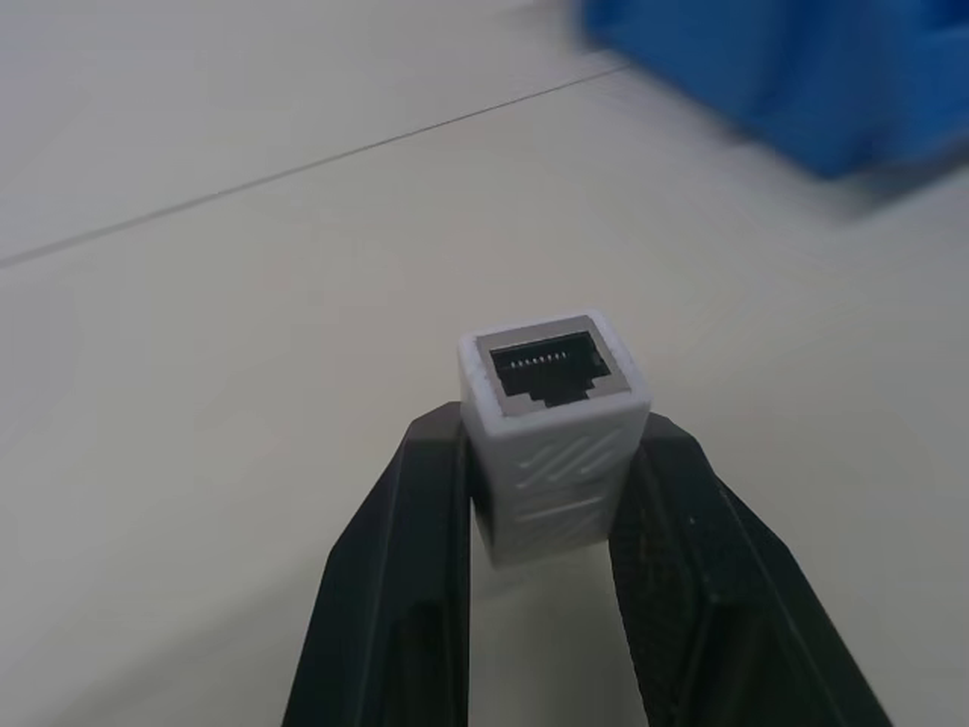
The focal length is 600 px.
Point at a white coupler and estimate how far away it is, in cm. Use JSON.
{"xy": [556, 423], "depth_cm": 7.0}
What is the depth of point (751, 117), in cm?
20.9
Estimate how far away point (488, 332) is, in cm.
8.1
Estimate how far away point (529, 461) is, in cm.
7.4
